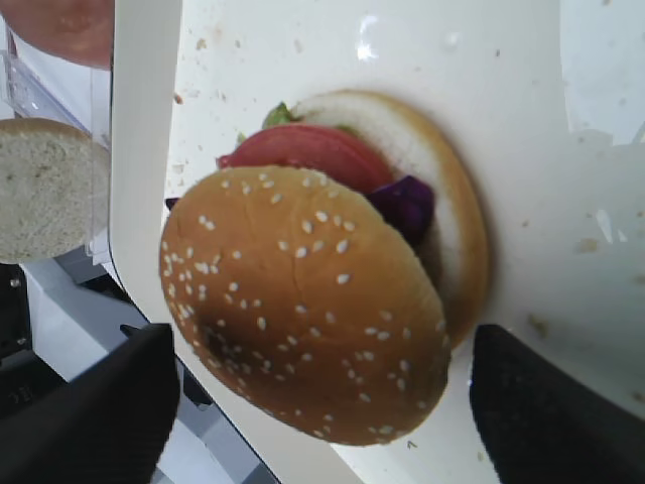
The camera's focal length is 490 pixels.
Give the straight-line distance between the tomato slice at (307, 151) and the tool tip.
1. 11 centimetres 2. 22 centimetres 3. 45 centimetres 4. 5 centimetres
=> 4
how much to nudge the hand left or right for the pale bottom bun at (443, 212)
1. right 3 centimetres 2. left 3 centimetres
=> 1
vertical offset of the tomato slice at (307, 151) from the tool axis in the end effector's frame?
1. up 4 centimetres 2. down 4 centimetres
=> 1
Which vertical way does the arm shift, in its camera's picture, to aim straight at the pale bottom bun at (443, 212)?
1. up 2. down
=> 1
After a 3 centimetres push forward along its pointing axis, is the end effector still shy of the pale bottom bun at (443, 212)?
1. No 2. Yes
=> 1
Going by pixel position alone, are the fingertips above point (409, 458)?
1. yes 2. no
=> 1
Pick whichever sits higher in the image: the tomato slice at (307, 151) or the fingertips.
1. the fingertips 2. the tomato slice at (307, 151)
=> 2
